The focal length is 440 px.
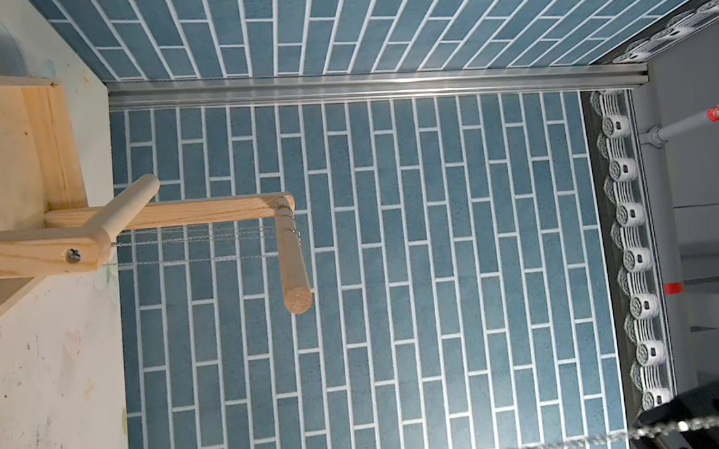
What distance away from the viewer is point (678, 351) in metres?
0.809

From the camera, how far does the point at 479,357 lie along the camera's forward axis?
2.500 feet

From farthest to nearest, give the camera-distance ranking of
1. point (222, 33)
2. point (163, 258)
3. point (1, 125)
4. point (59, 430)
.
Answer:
point (163, 258), point (222, 33), point (59, 430), point (1, 125)

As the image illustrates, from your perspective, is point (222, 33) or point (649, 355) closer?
point (222, 33)

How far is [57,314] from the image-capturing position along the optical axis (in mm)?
443

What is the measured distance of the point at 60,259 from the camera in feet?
0.619

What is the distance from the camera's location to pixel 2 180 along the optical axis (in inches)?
14.26

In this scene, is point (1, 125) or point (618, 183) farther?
point (618, 183)

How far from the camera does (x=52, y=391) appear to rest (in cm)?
42.0

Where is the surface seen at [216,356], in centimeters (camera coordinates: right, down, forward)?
(-23.2, 20.0, 69.2)

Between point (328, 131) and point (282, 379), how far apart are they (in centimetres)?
39.2

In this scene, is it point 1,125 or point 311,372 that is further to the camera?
point 311,372

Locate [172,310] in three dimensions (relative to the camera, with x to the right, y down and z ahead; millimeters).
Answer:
(-301, 130, 687)

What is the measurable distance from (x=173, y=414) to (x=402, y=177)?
51.7 centimetres

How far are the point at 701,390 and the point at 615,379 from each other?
690 millimetres

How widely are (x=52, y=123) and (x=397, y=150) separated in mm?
508

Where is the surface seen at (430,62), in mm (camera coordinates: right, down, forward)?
(115, -248, 739)

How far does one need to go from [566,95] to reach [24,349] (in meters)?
0.880

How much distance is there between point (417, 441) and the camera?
731 mm

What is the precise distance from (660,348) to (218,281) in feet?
2.561

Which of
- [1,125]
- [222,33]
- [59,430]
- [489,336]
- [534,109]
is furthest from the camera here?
[534,109]

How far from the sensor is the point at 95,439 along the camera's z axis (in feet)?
1.662

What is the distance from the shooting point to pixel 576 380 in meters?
0.786
